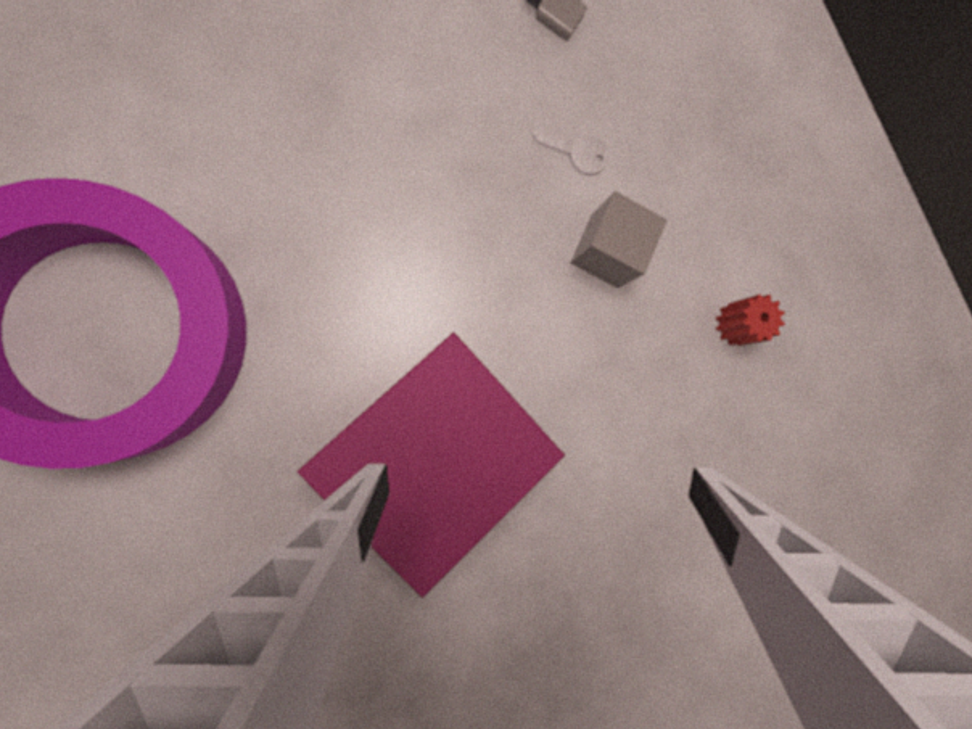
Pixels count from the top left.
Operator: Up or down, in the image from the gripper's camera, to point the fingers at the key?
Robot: up
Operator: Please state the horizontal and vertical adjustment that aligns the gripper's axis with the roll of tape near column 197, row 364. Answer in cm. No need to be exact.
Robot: 13 left, then 1 up
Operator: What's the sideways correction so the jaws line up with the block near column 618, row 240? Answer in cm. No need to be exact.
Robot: 4 right
